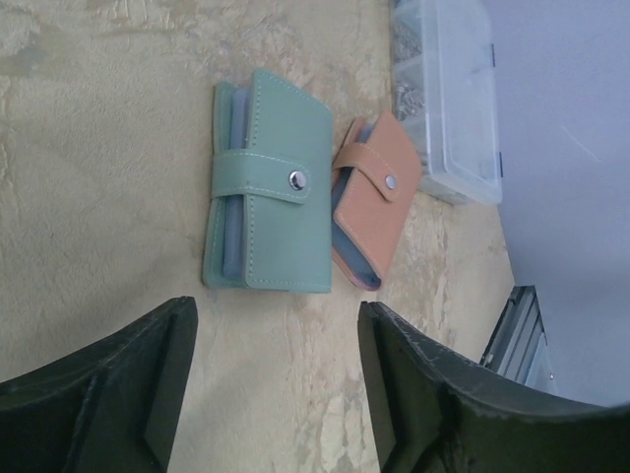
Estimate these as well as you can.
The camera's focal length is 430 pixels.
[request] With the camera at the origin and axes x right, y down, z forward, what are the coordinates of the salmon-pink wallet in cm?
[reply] 5.0, -4.2, 26.9
